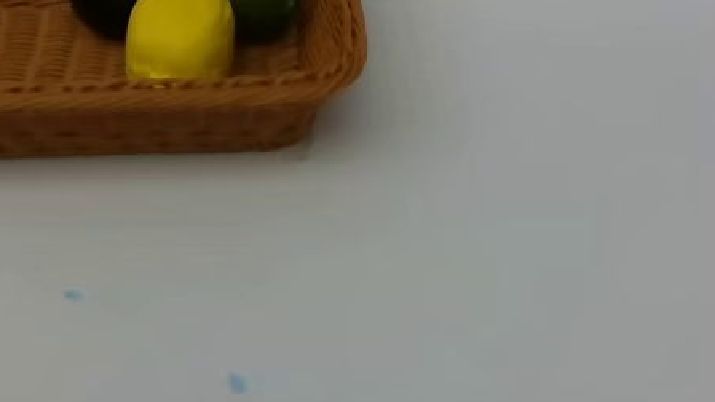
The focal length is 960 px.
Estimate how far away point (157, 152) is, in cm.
54.3
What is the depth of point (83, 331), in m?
0.461
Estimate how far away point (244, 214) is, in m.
0.514
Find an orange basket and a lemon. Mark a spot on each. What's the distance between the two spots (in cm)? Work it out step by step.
Orange basket: pixel (85, 122), depth ≈ 50.5 cm
Lemon: pixel (181, 32), depth ≈ 51.7 cm
Difference in the image plane ≈ 7.0 cm
Depth difference = 51.7 - 50.5 = 1.2 cm
Distance = √(difference in the image plane² + depth difference²) = √(7.0² + 1.2²) = 7.1 cm
